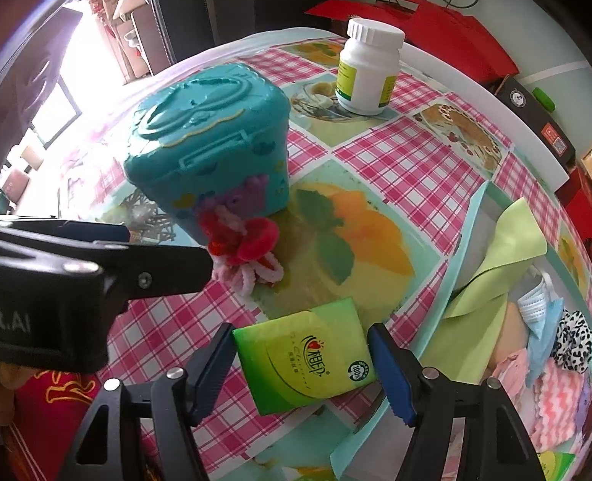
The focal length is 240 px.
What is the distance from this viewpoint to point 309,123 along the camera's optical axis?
8.01 inches

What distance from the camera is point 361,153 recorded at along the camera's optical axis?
0.609ft

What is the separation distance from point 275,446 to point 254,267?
0.11 meters

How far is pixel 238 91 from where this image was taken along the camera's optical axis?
86 mm

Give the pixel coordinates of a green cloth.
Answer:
(498, 270)

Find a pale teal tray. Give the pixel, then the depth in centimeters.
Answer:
[465, 241], 12.1 centimeters

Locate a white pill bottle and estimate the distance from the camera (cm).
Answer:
(369, 68), 16.0 cm

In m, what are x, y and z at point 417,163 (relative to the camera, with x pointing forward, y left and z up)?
(0.184, -0.108, 0.072)

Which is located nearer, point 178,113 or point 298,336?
point 178,113

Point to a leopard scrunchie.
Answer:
[575,339]

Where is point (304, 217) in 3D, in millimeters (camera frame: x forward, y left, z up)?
(158, -6, 15)

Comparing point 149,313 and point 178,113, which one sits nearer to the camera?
point 178,113

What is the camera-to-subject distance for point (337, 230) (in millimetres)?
153

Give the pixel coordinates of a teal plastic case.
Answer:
[208,140]

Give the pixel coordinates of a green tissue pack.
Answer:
(308, 358)

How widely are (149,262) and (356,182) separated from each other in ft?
0.49

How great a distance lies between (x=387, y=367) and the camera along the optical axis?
82 millimetres

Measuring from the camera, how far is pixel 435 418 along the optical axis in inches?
1.77

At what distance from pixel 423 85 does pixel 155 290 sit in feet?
1.29

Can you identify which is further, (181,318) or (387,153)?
(387,153)

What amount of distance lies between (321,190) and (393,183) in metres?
0.06

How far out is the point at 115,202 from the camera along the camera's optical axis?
0.17 m

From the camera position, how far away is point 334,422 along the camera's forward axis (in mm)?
102
